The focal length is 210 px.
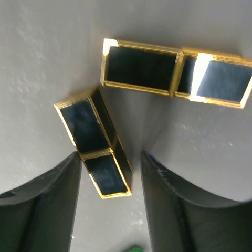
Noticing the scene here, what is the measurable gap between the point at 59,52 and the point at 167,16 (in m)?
0.067

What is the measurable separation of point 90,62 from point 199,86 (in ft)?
0.216

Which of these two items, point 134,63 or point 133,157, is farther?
point 133,157

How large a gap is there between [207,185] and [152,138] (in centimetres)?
5.8

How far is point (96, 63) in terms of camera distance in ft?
0.417

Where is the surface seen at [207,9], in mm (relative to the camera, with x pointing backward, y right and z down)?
(-110, 43, -62)

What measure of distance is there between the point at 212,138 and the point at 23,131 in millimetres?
138

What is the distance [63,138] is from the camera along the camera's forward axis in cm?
15.4

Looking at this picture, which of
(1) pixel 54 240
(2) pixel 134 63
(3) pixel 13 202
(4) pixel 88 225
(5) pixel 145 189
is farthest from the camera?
(4) pixel 88 225

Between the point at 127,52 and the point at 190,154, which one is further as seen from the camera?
the point at 190,154

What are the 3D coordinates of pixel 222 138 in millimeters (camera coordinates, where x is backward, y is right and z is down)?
(-142, 65, 8)

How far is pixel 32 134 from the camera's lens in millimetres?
154

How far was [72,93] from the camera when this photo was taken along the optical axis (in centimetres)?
13.7

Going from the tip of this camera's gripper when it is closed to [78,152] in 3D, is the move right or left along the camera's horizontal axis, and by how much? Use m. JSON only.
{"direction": "left", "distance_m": 0.019}

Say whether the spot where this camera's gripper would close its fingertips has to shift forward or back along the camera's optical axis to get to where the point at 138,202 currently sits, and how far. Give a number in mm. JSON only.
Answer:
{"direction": "forward", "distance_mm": 26}

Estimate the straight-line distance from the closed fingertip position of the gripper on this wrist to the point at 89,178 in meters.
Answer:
0.035

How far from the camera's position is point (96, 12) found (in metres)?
0.115

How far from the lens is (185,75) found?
0.346 ft

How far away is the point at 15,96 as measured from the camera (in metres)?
0.142

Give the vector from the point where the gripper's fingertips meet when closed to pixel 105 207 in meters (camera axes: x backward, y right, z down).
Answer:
(-0.032, -0.007, 0.050)

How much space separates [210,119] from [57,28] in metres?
0.111

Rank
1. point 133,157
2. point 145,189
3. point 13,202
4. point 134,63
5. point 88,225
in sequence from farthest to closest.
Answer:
point 88,225, point 133,157, point 145,189, point 134,63, point 13,202

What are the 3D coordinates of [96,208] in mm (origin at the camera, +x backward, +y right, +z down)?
(-182, -27, 74)

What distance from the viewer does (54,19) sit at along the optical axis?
11.8 centimetres

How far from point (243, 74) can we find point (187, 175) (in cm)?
8.4

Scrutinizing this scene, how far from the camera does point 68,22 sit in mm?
118

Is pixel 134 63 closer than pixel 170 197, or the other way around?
pixel 170 197
